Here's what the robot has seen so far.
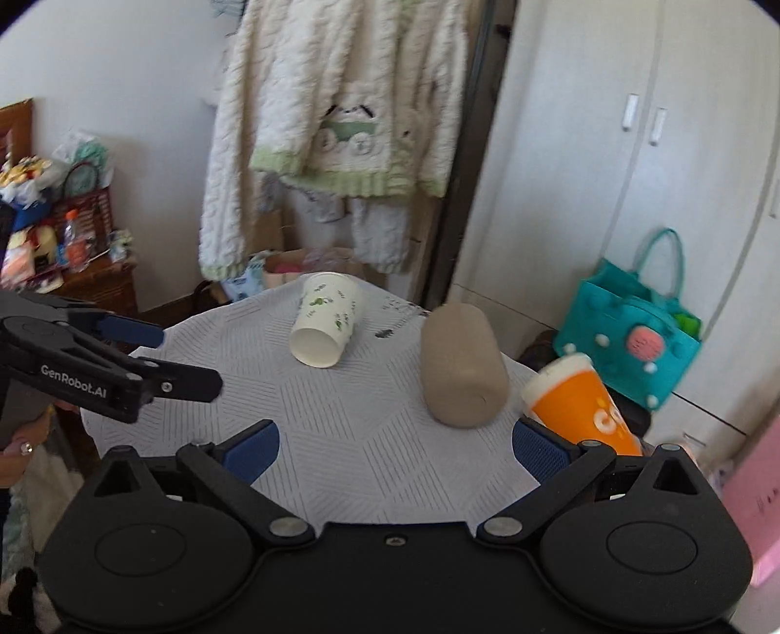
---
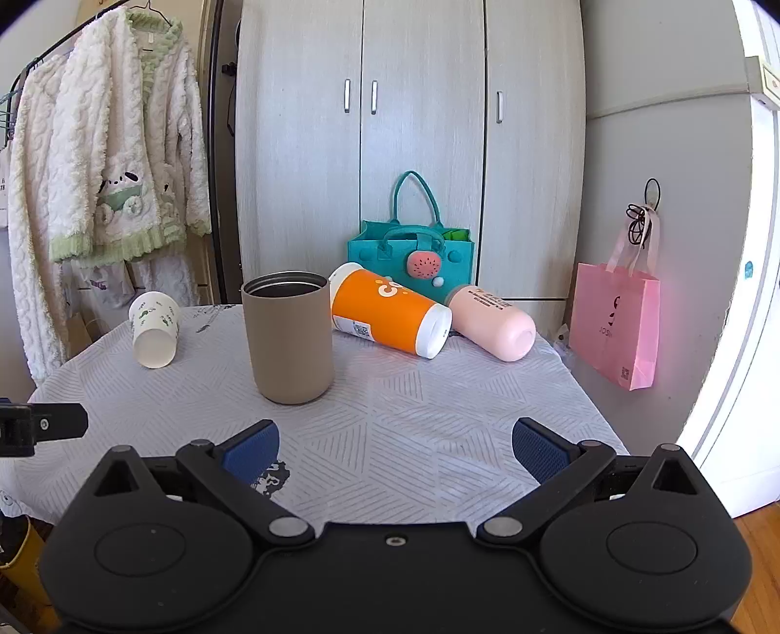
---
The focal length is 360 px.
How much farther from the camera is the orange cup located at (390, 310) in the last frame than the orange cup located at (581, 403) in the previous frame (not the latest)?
104 millimetres
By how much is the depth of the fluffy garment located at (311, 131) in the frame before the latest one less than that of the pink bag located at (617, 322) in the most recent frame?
194 millimetres
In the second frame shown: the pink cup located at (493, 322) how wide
59 millimetres
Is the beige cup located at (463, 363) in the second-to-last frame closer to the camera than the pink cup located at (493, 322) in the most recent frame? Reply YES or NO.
YES
